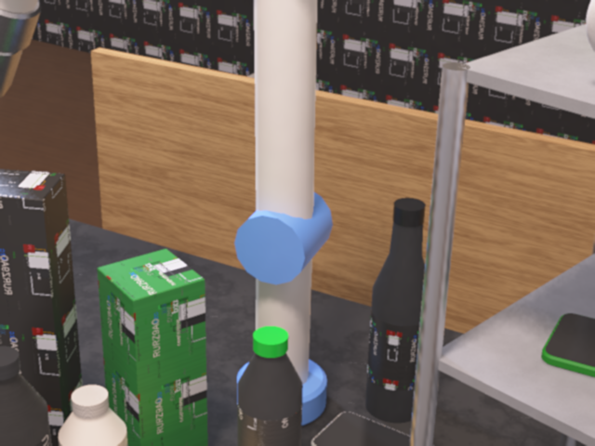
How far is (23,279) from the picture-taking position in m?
0.86

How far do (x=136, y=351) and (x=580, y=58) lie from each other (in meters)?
0.45

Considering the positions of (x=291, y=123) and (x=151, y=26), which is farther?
(x=151, y=26)

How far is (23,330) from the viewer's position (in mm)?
883

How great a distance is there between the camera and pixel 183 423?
951mm

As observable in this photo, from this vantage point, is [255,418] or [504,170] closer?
[255,418]

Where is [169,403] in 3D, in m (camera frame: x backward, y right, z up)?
(-0.932, -0.116, -0.164)

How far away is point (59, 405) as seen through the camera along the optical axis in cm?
91.4

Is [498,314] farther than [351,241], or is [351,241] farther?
[351,241]

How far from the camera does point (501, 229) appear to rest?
1285mm

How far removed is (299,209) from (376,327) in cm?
15.1

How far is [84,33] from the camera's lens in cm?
491.0

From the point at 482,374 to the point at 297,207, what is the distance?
28.2 cm

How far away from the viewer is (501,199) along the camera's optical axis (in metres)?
1.27

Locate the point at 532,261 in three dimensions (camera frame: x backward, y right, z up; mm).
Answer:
(-1281, 293, -48)

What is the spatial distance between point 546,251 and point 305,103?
49.2 centimetres

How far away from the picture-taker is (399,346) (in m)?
1.00
